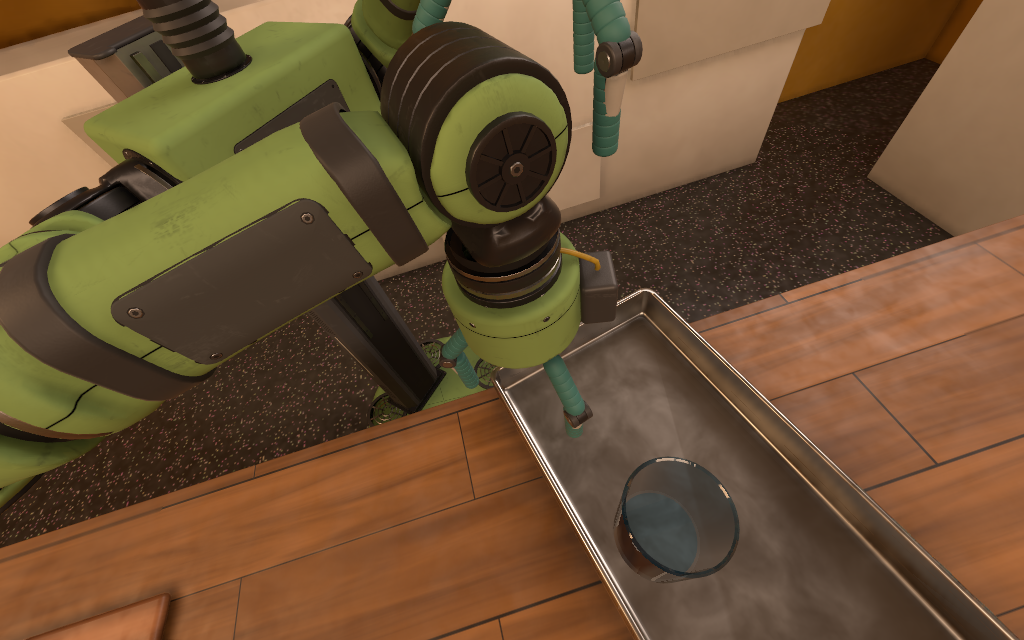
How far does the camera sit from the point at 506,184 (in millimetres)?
147

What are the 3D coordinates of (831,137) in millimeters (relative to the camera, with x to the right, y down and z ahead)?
(1660, -948, 2036)

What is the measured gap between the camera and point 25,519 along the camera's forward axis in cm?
150.9

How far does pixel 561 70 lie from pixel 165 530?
1617 millimetres

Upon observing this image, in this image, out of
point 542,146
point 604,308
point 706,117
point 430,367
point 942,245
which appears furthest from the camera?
point 706,117

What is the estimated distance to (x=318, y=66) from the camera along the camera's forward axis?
0.459 meters

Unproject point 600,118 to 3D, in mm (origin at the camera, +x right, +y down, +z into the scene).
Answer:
(45, -101, 197)

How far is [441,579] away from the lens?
44.0 centimetres

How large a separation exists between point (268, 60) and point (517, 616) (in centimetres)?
66.1

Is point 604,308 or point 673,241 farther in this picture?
point 673,241

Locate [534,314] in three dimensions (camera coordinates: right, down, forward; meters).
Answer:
(0.012, -0.003, 0.209)

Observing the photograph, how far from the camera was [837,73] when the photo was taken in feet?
7.318

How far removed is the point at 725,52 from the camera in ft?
4.951

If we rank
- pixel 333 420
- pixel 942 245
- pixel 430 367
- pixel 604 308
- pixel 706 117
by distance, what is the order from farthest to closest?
pixel 706 117 → pixel 333 420 → pixel 430 367 → pixel 942 245 → pixel 604 308

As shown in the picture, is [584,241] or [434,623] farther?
[584,241]

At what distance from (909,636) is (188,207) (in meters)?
0.604

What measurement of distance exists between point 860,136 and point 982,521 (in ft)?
7.771

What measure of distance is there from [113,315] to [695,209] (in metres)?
2.107

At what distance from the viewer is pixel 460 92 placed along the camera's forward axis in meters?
0.127

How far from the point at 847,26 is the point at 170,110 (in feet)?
9.684

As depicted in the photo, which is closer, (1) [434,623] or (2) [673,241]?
(1) [434,623]

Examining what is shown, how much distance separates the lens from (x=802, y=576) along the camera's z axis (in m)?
0.387

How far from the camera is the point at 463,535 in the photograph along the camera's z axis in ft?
1.518
